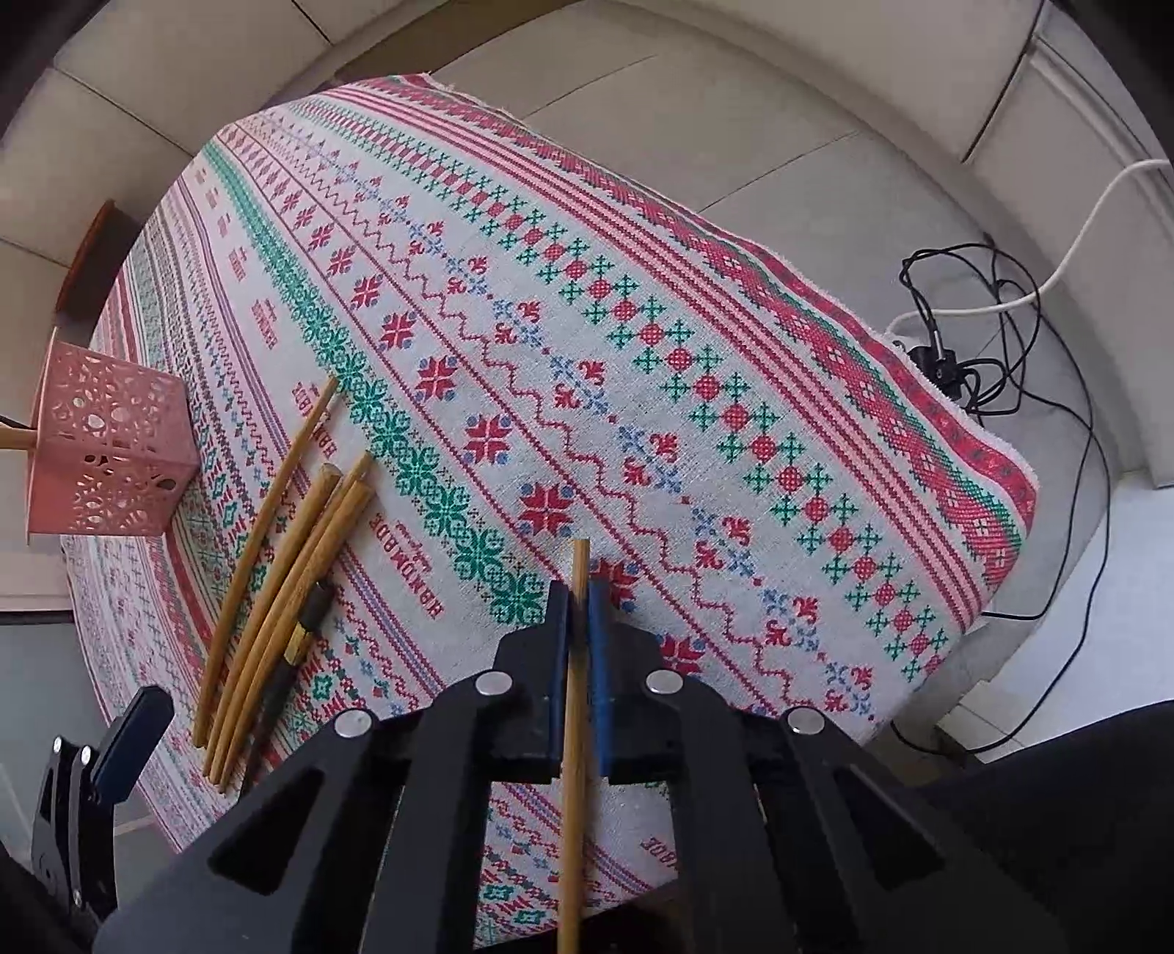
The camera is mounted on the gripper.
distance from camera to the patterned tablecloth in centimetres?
13.4
